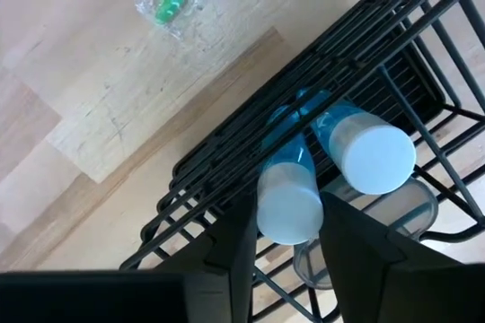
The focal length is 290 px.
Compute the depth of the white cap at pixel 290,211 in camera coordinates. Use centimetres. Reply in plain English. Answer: 9.0 cm from the camera.
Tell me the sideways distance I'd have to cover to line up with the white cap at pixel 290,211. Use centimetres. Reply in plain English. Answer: About 0.2 cm to the left.
